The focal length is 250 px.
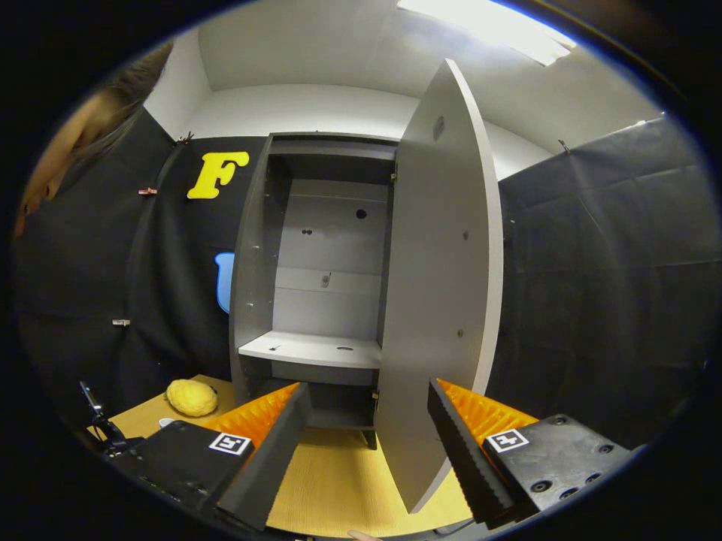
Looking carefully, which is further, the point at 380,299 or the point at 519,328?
the point at 519,328

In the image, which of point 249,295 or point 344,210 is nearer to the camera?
point 249,295

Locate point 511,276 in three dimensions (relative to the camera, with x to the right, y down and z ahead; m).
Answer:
(0.710, 0.026, 0.983)

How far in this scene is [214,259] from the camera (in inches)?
34.23

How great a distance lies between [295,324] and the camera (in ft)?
2.443

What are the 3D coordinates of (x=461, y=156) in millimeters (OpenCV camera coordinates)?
(101, -132, 204)

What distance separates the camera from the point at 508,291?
980 millimetres

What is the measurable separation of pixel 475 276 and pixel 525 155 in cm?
201.7

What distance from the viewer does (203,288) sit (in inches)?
33.33

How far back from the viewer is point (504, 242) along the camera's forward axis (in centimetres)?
105.6

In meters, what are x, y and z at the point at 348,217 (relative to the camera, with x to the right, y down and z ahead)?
(-0.042, -0.203, 0.793)

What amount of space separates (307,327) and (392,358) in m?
0.419

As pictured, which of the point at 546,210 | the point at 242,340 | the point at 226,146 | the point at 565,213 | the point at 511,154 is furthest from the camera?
the point at 511,154

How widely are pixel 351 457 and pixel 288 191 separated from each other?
93.3 centimetres

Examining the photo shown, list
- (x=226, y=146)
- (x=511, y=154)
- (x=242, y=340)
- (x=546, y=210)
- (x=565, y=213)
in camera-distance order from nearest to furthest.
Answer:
(x=242, y=340), (x=565, y=213), (x=546, y=210), (x=226, y=146), (x=511, y=154)

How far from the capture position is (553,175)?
75.2 cm

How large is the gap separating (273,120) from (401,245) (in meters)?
1.242

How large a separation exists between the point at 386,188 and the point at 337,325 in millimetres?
561

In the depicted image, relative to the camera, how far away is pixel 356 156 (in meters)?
0.546

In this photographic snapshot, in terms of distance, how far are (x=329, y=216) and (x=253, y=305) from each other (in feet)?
1.364

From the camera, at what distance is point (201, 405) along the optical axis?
479 millimetres

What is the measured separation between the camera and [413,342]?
30.2 cm

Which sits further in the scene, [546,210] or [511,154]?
[511,154]
